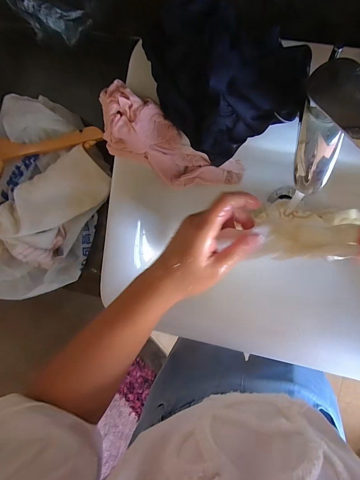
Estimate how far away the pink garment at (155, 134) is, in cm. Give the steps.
Edges: (101, 91), (238, 183)
Actual size ≈ 26.1 cm
Size in the image = √((238 - 101)² + (183 - 91)²) = 165 px
Focal length ≈ 270 px
Distance = focal length · actual size / size in the image = 270 · 26.1 / 165 = 42.7 cm
